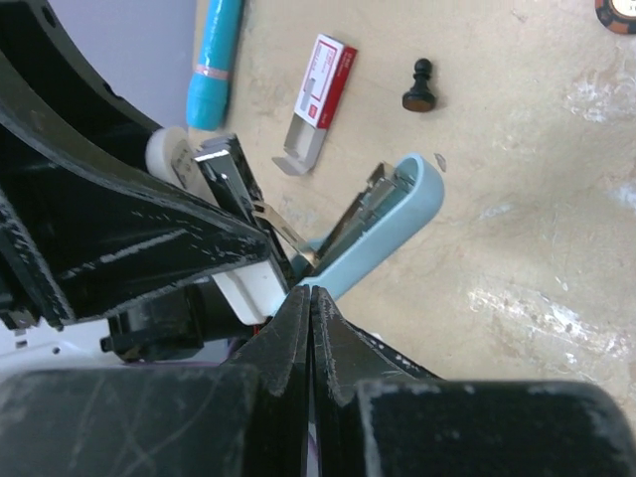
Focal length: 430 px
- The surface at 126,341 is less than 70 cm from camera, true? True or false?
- True.
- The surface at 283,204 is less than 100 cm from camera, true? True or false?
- True.
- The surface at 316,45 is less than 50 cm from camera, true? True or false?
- True.
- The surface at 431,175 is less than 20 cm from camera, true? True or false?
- True.
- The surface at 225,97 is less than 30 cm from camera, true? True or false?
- False.
